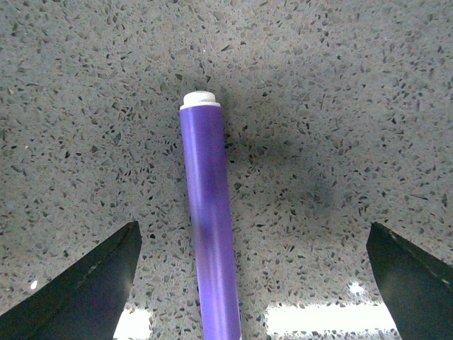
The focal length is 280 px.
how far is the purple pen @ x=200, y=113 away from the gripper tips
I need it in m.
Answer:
0.05 meters in a straight line.
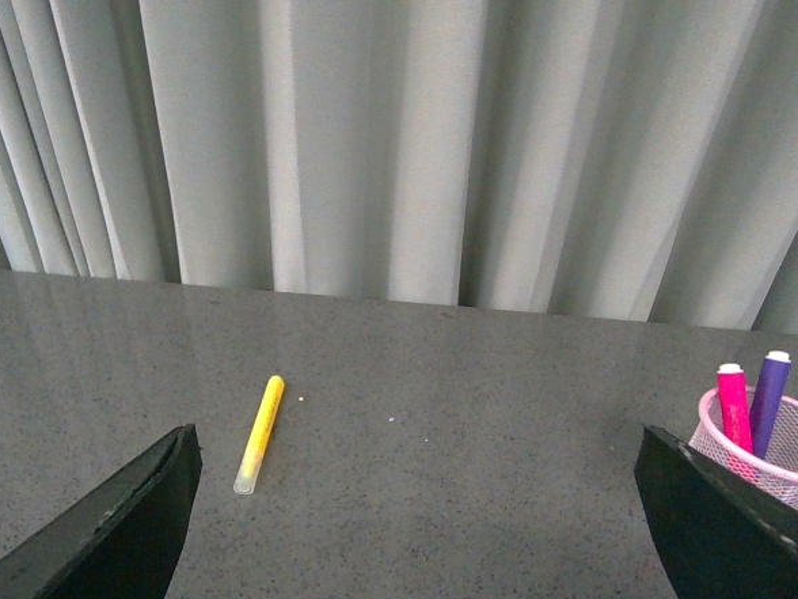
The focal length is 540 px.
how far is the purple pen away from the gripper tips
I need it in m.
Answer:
0.38 meters in a straight line.
